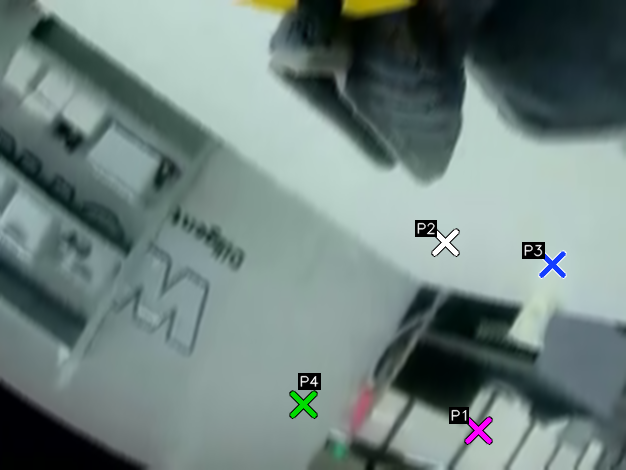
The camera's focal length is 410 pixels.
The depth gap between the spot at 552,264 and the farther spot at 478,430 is 335 cm.
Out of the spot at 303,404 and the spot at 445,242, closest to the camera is the spot at 445,242.
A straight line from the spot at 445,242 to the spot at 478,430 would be 411 cm long.
